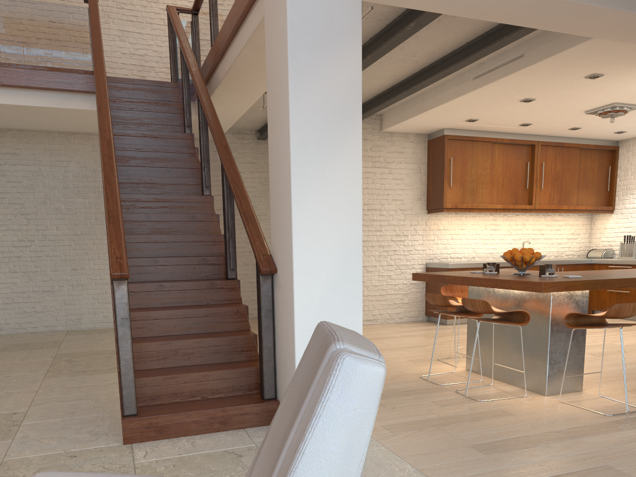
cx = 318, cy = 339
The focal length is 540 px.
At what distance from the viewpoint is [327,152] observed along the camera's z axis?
3125mm

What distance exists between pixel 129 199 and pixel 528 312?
3587mm

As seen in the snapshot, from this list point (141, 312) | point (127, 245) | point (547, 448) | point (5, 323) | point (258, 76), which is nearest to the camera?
point (547, 448)

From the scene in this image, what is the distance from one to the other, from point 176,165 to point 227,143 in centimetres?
127

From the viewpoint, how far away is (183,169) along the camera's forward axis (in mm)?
5551

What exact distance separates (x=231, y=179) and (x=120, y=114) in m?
2.94

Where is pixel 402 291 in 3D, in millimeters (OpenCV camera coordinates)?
(1293, -735, 8321)

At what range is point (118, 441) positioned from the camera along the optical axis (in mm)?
3369

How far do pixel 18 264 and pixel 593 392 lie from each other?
7.51m

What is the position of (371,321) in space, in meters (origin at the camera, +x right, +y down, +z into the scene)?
(0.80, -0.27, 8.21)

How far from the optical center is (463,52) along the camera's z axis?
521 centimetres

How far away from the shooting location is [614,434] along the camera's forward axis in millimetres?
3347

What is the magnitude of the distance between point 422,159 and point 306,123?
5.50 metres

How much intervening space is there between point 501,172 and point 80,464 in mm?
7343

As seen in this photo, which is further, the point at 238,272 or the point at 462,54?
the point at 462,54

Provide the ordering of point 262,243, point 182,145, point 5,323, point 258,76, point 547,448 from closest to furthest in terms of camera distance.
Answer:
point 547,448, point 262,243, point 258,76, point 182,145, point 5,323

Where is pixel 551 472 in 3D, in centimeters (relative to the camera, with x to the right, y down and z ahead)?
(121, 69, 281)

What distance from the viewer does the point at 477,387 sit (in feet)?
14.7

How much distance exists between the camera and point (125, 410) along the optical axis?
3.33 m

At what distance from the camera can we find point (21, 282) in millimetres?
7826

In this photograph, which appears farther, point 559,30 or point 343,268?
point 559,30

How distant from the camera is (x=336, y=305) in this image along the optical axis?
3291mm

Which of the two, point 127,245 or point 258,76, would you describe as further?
point 258,76
